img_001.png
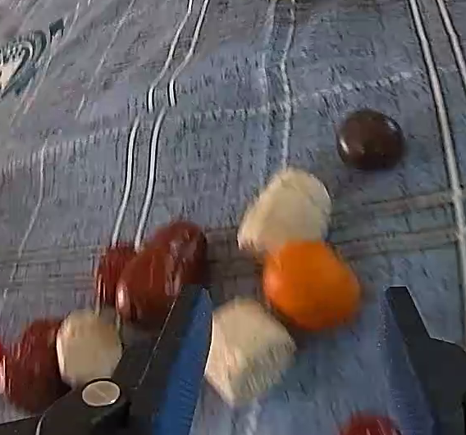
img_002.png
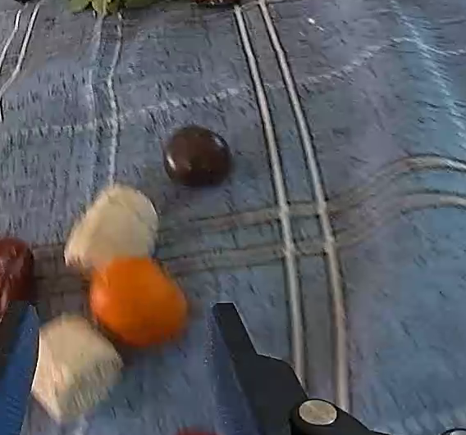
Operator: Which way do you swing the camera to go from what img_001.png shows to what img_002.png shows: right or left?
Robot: right
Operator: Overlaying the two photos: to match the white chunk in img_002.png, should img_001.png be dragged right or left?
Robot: left
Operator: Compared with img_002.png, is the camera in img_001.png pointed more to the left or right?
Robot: left
